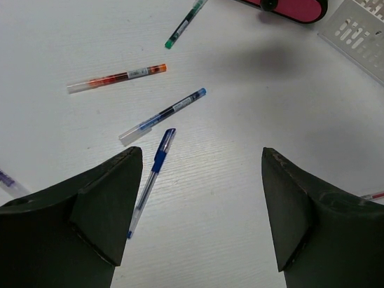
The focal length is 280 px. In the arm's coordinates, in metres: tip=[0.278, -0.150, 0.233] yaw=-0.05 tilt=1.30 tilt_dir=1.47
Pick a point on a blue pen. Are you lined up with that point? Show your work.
Blue pen: at (151, 180)
Spot straight below the gripper: (173, 204)
Error right in the image ≈ -0.031 m
Error up in the image ≈ 0.030 m
Image right, in the arm's axes = (cos(yaw), sin(yaw)) = (cos(-0.05), sin(-0.05)) = (0.999, -0.050)
Image up, in the arm's axes = (-sin(yaw), cos(yaw)) = (0.050, 0.999)
Move = error right × image right + error up × image up = -0.031 × (0.999, -0.050) + 0.030 × (0.050, 0.999) = (-0.029, 0.032) m
New position = tip + move = (0.278, -0.150) + (-0.029, 0.032) = (0.249, -0.118) m
Length of the move = √((-0.029)² + 0.032²) = 0.043 m
Lined up (within 0.02 m)? 0.043 ≥ 0.02, so no
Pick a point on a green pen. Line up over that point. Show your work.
Green pen: at (188, 19)
Spot straight below the gripper: (173, 204)
Error right in the image ≈ 0.006 m
Error up in the image ≈ 0.295 m
Image right, in the arm's axes = (cos(yaw), sin(yaw)) = (cos(-0.05), sin(-0.05)) = (0.999, -0.050)
Image up, in the arm's axes = (-sin(yaw), cos(yaw)) = (0.050, 0.999)
Move = error right × image right + error up × image up = 0.006 × (0.999, -0.050) + 0.295 × (0.050, 0.999) = (0.021, 0.294) m
New position = tip + move = (0.278, -0.150) + (0.021, 0.294) = (0.299, 0.144) m
Length of the move = √(0.021² + 0.294²) = 0.295 m
Lined up to begin with (within 0.02 m)? 0.295 ≥ 0.02, so no
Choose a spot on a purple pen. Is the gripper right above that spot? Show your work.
Purple pen: at (2, 177)
Spot straight below the gripper: (173, 204)
Error right in the image ≈ -0.208 m
Error up in the image ≈ 0.026 m
Image right, in the arm's axes = (cos(yaw), sin(yaw)) = (cos(-0.05), sin(-0.05)) = (0.999, -0.050)
Image up, in the arm's axes = (-sin(yaw), cos(yaw)) = (0.050, 0.999)
Move = error right × image right + error up × image up = -0.208 × (0.999, -0.050) + 0.026 × (0.050, 0.999) = (-0.206, 0.036) m
New position = tip + move = (0.278, -0.150) + (-0.206, 0.036) = (0.072, -0.114) m
Length of the move = √((-0.206)² + 0.036²) = 0.209 m
Lined up (within 0.02 m)? 0.209 ≥ 0.02, so no
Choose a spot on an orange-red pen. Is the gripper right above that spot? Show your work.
Orange-red pen: at (116, 78)
Spot straight below the gripper: (173, 204)
Error right in the image ≈ -0.093 m
Error up in the image ≈ 0.173 m
Image right, in the arm's axes = (cos(yaw), sin(yaw)) = (cos(-0.05), sin(-0.05)) = (0.999, -0.050)
Image up, in the arm's axes = (-sin(yaw), cos(yaw)) = (0.050, 0.999)
Move = error right × image right + error up × image up = -0.093 × (0.999, -0.050) + 0.173 × (0.050, 0.999) = (-0.084, 0.177) m
New position = tip + move = (0.278, -0.150) + (-0.084, 0.177) = (0.194, 0.027) m
Length of the move = √((-0.084)² + 0.177²) = 0.196 m
Lined up (within 0.02 m)? 0.196 ≥ 0.02, so no
